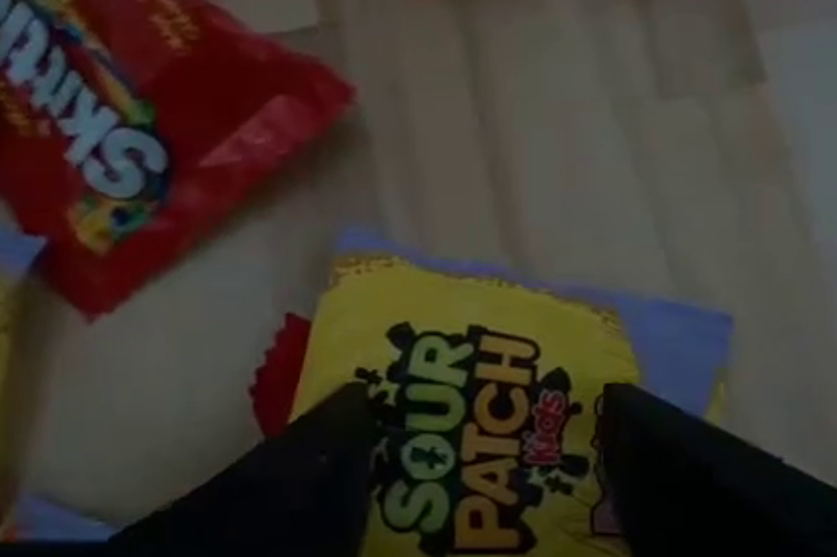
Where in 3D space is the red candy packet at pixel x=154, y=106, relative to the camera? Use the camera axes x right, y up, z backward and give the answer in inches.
-2.0, 1.4, -4.7
